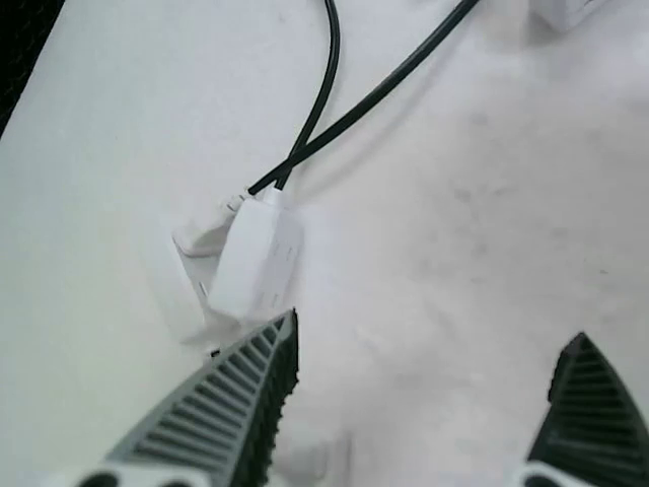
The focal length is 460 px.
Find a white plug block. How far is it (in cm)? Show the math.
Pixel: (254, 274)
Endpoints: (238, 321), (281, 193)
Apparent span = √((281 − 238)² + (321 − 193)²) = 135 px
True span ≈ 6.1 cm
Depth = focal length × true span ÷ apparent span = 460 × 6.1 ÷ 135 = 20.8 cm
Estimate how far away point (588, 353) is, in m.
0.103
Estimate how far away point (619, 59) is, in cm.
16.1
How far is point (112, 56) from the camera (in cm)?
26.0
